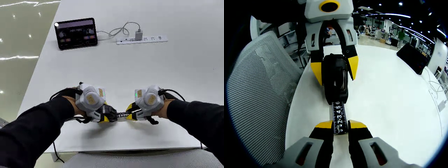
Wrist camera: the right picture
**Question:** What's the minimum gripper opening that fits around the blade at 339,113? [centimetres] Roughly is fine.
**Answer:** 2 centimetres

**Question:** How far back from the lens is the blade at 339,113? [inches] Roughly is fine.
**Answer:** The depth is 5 inches.

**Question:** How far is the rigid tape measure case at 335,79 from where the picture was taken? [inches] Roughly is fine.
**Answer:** The camera is 5 inches from the rigid tape measure case at 335,79.

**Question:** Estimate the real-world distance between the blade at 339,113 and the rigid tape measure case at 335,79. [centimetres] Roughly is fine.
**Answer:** Close to 6 centimetres.

